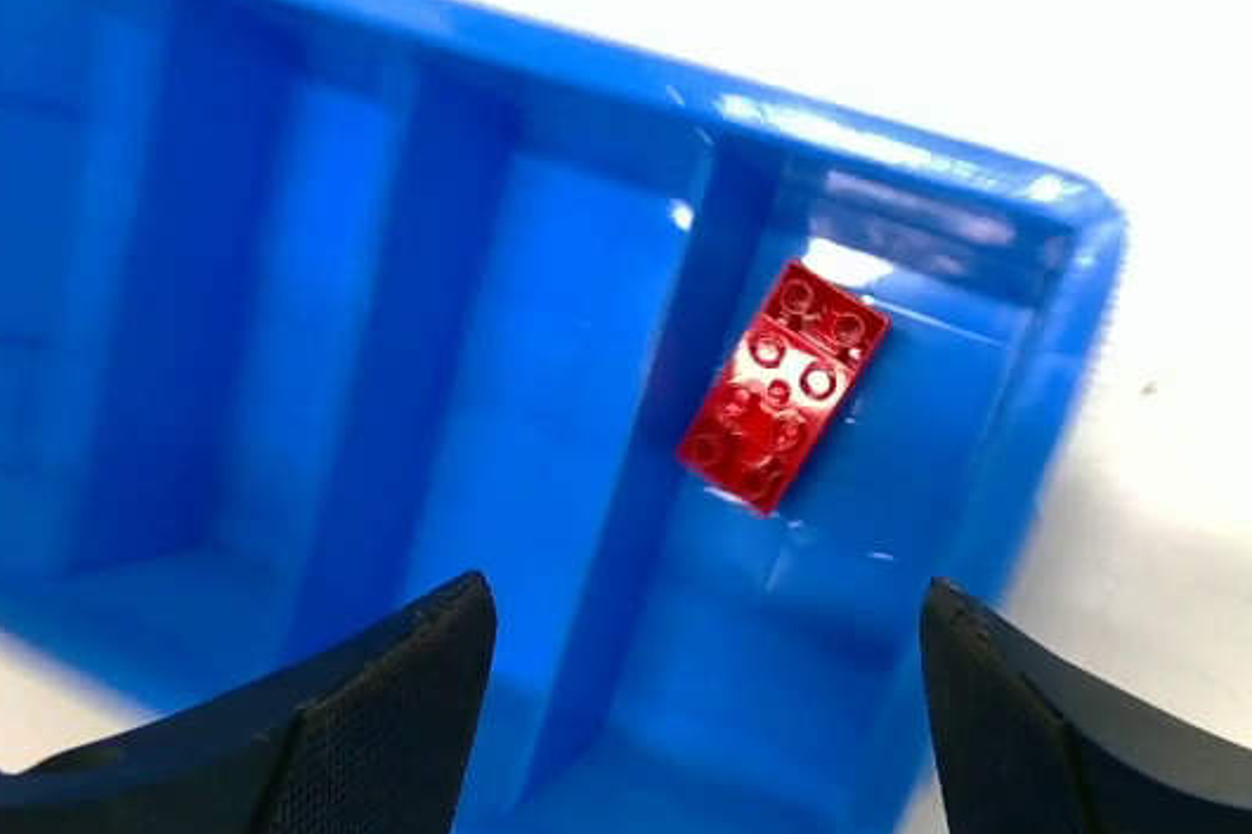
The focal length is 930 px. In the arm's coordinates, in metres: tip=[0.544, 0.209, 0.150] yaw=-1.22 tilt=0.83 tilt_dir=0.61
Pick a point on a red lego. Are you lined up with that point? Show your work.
Red lego: pixel (813, 339)
Where the gripper would land if lowered vertically: (845, 512)
Offset right in the image: about -0.006 m
Offset up in the image: about 0.050 m
Image right, in the arm's axes = (cos(yaw), sin(yaw)) = (cos(-1.22), sin(-1.22)) = (0.344, -0.939)
Image up, in the arm's axes = (-sin(yaw), cos(yaw)) = (0.939, 0.344)
Move = offset right * image right + offset up * image up = -0.006 * (0.344, -0.939) + 0.050 * (0.939, 0.344) = (0.045, 0.023) m
New position = tip + move = (0.544, 0.209) + (0.045, 0.023) = (0.589, 0.232) m
Length of the move = sqrt(0.045^2 + 0.023^2) = 0.051 m
Lined up (within 0.02 m)? 0.051 >= 0.02, so no
